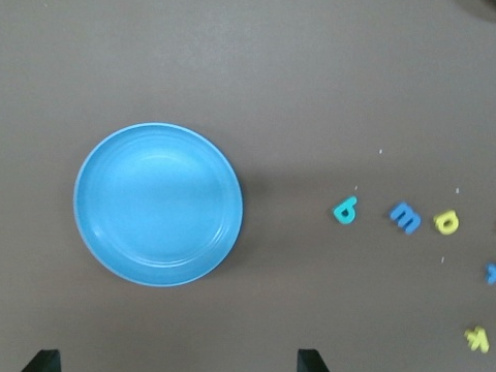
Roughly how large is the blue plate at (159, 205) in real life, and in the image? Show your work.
Real size ~ 19.9 cm
Opposite edges: (73, 205), (243, 205)
Size in pixels = 243 - 73 = 170 px
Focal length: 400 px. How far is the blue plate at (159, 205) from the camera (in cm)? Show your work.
Depth = focal length * real size / size in pixels = 400 * 19.9 / 170 = 46.8 cm
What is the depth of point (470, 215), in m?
0.486
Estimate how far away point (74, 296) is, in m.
0.527
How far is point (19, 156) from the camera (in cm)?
48.2
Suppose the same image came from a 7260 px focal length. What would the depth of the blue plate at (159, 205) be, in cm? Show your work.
Depth = focal length * real size / size in pixels = 7260 * 19.9 / 170 = 849.8 cm
